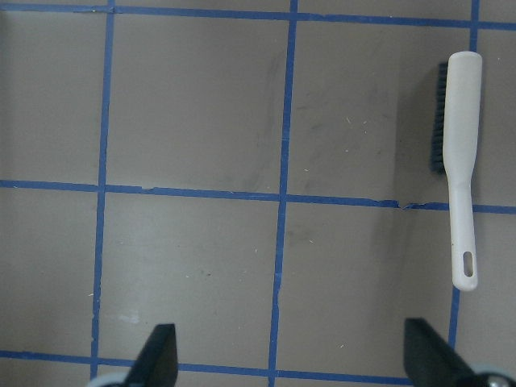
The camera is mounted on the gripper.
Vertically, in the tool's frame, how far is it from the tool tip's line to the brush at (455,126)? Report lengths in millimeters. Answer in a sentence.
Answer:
In the gripper frame, the vertical correction needed to align with the brush at (455,126) is 108 millimetres up.
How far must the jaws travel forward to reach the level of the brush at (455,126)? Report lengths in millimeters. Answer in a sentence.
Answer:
Measured along the approach axis, the fingertips are short of the brush at (455,126) by 291 millimetres.
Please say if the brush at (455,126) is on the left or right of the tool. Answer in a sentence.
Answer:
Measured against the claw, the brush at (455,126) lies right.
